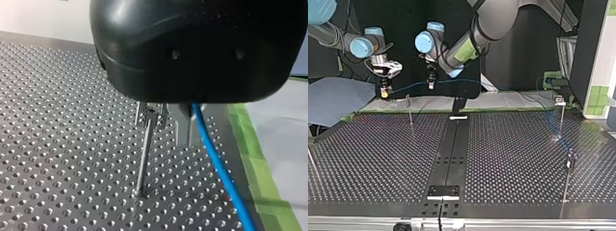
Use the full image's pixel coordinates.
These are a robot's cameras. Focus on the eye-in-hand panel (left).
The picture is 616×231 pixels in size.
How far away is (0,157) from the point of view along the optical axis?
38.8 centimetres

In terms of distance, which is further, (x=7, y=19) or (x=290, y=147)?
(x=7, y=19)

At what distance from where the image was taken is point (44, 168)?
1.240ft

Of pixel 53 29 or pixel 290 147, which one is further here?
pixel 53 29

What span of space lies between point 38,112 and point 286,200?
39.2 centimetres

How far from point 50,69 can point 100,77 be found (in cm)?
9.9

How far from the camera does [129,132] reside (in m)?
0.469

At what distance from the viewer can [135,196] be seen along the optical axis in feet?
1.181

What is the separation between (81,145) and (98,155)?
31 mm

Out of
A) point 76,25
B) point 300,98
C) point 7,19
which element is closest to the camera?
point 300,98

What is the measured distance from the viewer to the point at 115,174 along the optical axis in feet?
1.266

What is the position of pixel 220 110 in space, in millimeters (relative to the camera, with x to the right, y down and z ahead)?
(131, -10, 566)

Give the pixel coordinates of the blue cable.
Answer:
(219, 168)

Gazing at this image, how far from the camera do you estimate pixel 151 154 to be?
1.408 ft

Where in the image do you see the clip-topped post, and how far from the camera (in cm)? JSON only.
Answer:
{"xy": [145, 154], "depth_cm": 33.1}

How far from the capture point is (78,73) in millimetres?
603

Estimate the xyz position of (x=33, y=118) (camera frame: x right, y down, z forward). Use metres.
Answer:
(-0.185, 0.005, 0.458)

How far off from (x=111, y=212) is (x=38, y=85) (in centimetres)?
30.9

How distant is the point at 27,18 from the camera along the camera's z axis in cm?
107.8
